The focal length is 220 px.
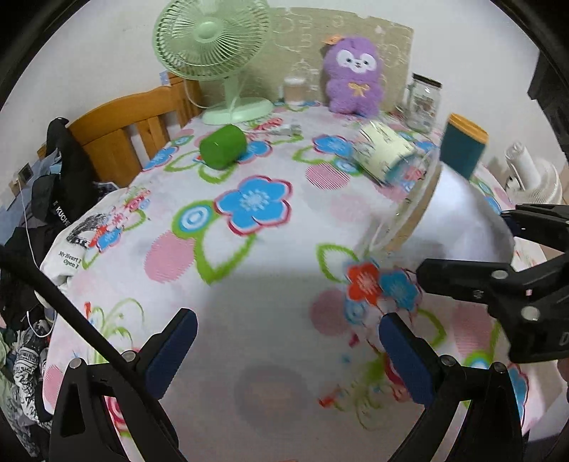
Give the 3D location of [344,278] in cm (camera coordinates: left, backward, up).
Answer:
(-4.6, -17.2, -2.5)

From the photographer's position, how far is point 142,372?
5.5 centimetres

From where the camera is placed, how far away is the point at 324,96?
48.3cm

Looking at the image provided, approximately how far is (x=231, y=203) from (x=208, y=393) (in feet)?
0.617

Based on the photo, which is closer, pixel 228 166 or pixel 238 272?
pixel 238 272

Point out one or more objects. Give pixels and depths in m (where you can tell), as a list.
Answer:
- table [256,270]: 0.179 m
- green fan [220,53]
- purple plush toy [355,78]: 0.357 m

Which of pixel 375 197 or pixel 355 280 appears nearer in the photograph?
pixel 355 280

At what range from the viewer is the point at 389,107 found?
47.4cm

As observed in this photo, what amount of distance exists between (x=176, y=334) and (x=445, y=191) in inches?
5.62

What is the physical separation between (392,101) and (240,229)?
0.578m

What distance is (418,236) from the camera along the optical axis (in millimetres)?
92

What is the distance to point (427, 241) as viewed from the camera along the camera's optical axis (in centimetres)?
8.9

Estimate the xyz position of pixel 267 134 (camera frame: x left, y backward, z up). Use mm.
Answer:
(33, -347, 201)

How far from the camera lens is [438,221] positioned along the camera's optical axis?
84mm

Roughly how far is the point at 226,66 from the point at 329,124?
0.766 feet

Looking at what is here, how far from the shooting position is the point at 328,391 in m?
0.119

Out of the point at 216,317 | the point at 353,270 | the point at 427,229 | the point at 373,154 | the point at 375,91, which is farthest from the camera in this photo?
the point at 375,91

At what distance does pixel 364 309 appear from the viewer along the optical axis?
0.155 metres
